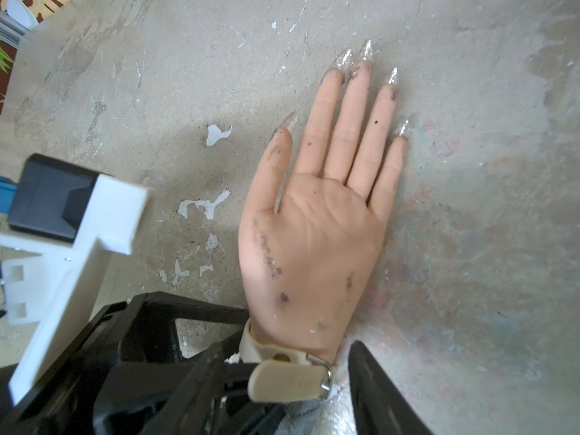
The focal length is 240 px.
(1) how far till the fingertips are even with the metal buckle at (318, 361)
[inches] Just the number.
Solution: 0.9
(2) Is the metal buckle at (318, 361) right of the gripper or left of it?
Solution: right
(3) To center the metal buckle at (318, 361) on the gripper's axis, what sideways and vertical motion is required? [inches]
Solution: right 0.7, then down 1.4
